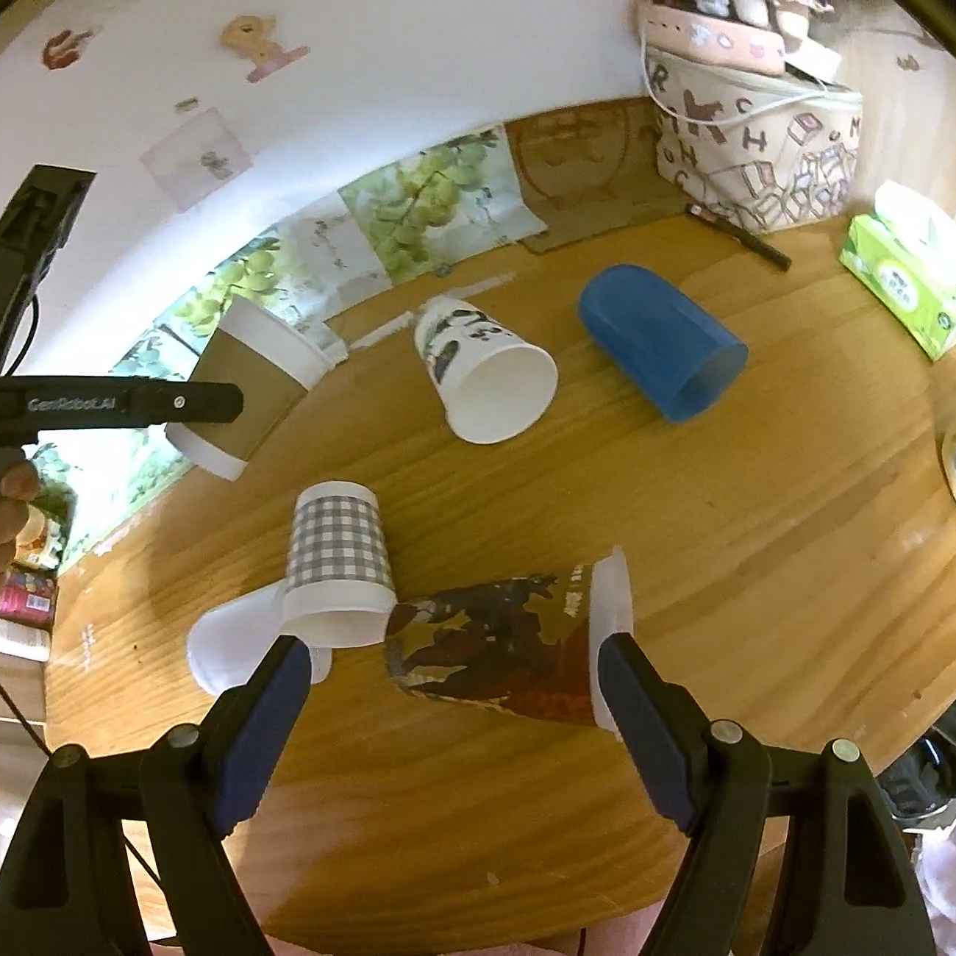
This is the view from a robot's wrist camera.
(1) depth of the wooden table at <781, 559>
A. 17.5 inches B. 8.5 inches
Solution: B.
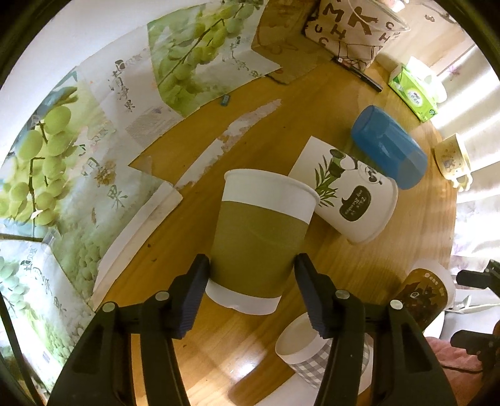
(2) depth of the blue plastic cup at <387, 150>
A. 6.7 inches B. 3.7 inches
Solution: A.
